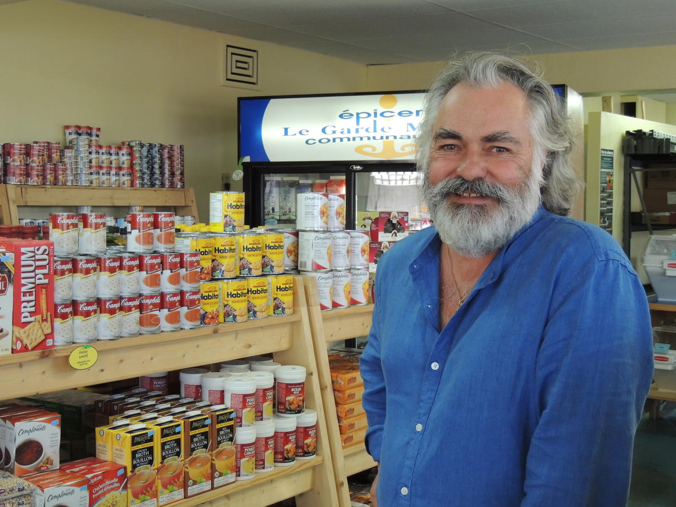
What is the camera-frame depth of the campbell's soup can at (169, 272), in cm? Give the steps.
Edges: (170, 252), (170, 292)
Actual size across the view ≈ 10.4 cm
Apparent size = 292 − 252 = 40 px
Focal length ≈ 980 px
Depth = focal length × actual size / apparent size = 980 × 10.4 / 40 = 254.8 cm
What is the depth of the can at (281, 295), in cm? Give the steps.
Edges: (281, 274), (283, 315)
Actual size across the view ≈ 12.2 cm
Apparent size = √((283 − 281)² + (315 − 274)²) = 41 px
Depth = focal length × actual size / apparent size = 980 × 12.2 / 41 = 291.6 cm
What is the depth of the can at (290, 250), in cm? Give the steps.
Edges: (290, 229), (292, 271)
Actual size across the view ≈ 13.1 cm
Apparent size = √((292 − 290)² + (271 − 229)²) = 42 px
Depth = focal length × actual size / apparent size = 980 × 13.1 / 42 = 305.7 cm
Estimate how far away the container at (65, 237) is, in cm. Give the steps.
Edges: (63, 212), (64, 257)
Actual size across the view ≈ 10.6 cm
Apparent size = √((64 − 63)² + (257 − 212)²) = 45 px
Depth = focal length × actual size / apparent size = 980 × 10.6 / 45 = 230.8 cm
